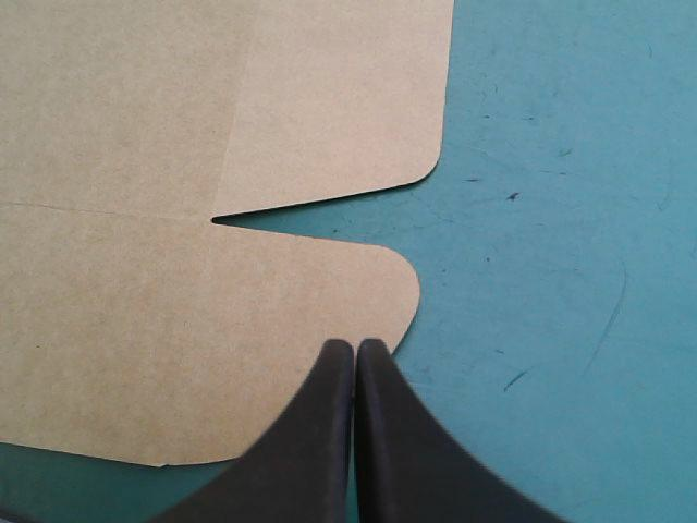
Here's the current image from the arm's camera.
### For the log: distance between the point at [587, 83] and the point at [389, 147], in cm? Digits only.
10.0

### Estimate the camera's range to the box seen at [197, 306]. Answer in cm. Digits only.
22.7

